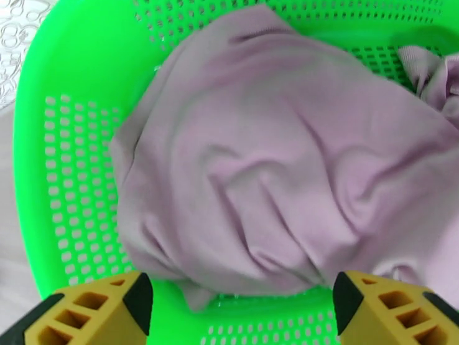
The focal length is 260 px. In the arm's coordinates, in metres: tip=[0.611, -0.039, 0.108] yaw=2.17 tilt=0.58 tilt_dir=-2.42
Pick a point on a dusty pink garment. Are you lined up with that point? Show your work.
Dusty pink garment: pixel (279, 172)
Spot straight below the gripper: (259, 250)
Offset right in the picture ≈ 0.013 m
Offset up in the picture ≈ 0.047 m
Picture right, in the arm's axes = (cos(yaw), sin(yaw)) = (cos(2.17), sin(2.17)) = (-0.564, 0.826)
Picture up, in the arm's axes = (-sin(yaw), cos(yaw)) = (-0.826, -0.564)
Move = offset right × picture right + offset up × picture up = 0.013 × (-0.564, 0.826) + 0.047 × (-0.826, -0.564) = (-0.046, -0.016) m
New position = tip + move = (0.611, -0.039) + (-0.046, -0.016) = (0.565, -0.055) m
Length of the move = √((-0.046)² + (-0.016)²) = 0.049 m
Lined up (within 0.02 m)? 0.049 ≥ 0.02, so no
